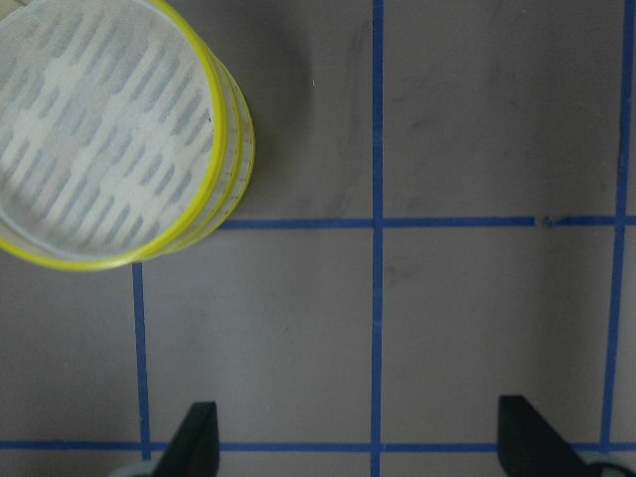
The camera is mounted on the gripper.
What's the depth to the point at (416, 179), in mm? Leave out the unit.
450
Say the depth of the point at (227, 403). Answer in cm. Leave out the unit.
48
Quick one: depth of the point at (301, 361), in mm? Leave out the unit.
472
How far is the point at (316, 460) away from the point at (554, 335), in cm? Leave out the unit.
28
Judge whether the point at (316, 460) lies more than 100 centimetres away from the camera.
no
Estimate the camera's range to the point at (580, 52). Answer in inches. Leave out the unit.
17
